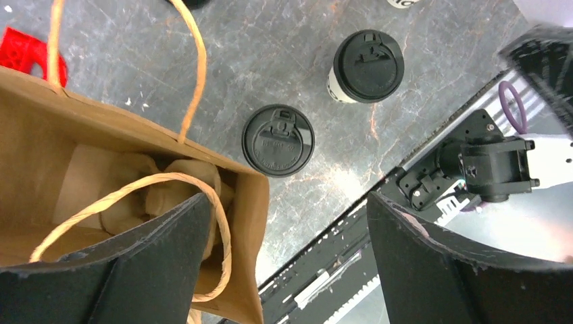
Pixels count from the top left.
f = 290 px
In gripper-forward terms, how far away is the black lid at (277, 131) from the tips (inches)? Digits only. 6.7
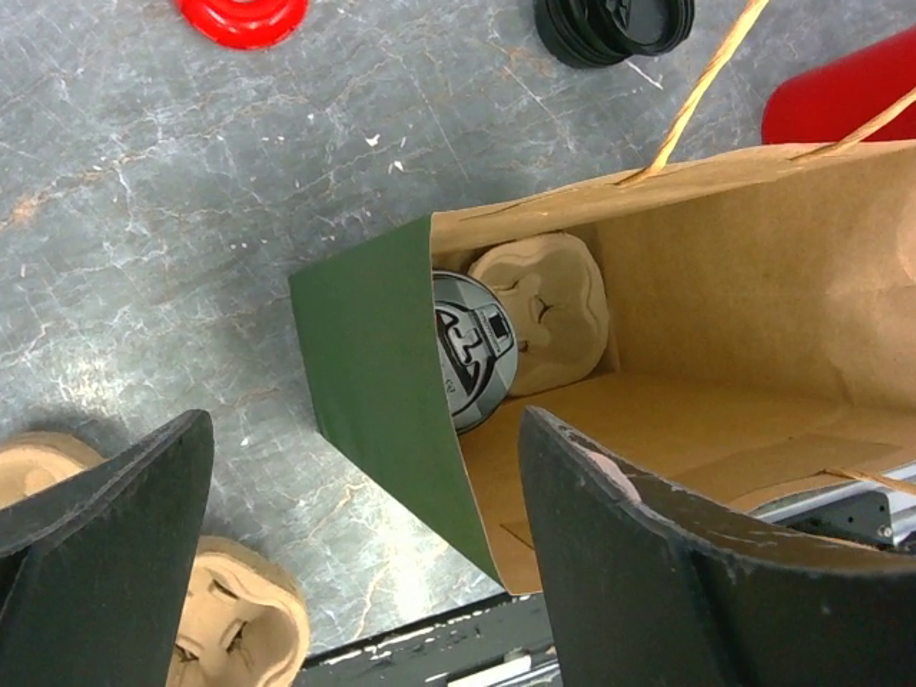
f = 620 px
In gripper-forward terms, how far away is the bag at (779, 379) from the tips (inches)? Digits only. 4.0
